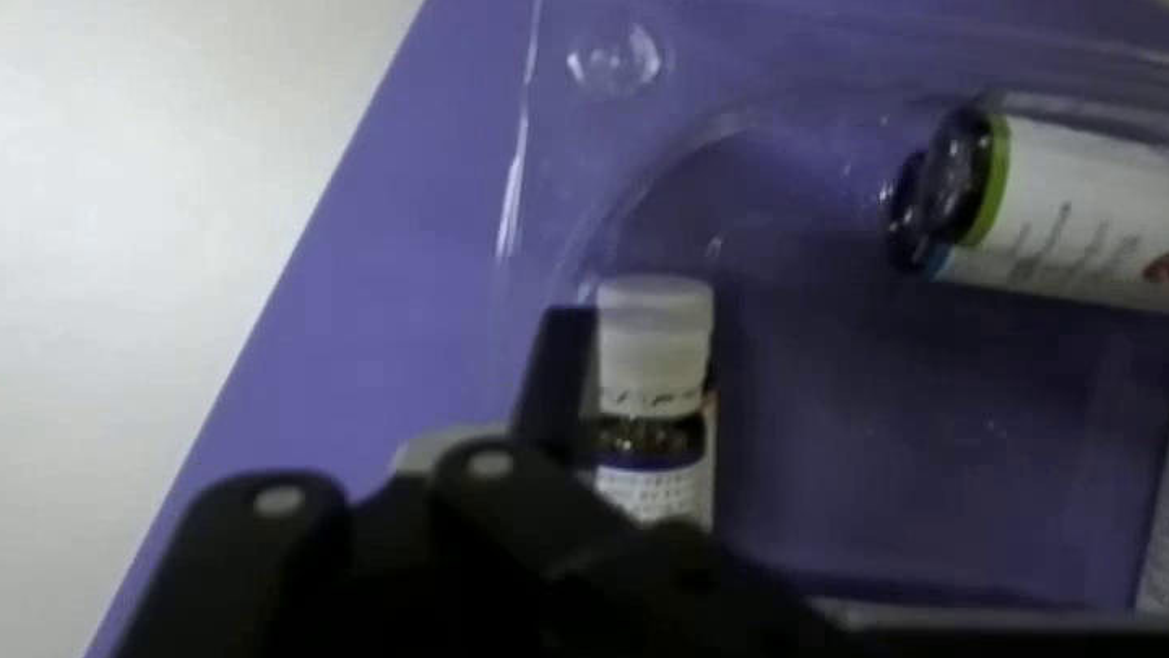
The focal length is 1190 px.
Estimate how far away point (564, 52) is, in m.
0.228
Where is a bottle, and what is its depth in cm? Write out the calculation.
Position in the image: (1059, 212)
Endpoints: (1125, 306), (1159, 149)
Apparent span = √((1159 - 1125)² + (306 - 149)²) = 161 px
True span ≈ 2.9 cm
Distance from the camera = focal length · true span / apparent span = 1190 · 2.9 / 161 = 21.4 cm
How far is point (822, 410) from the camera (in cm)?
24.6
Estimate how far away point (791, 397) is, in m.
0.244
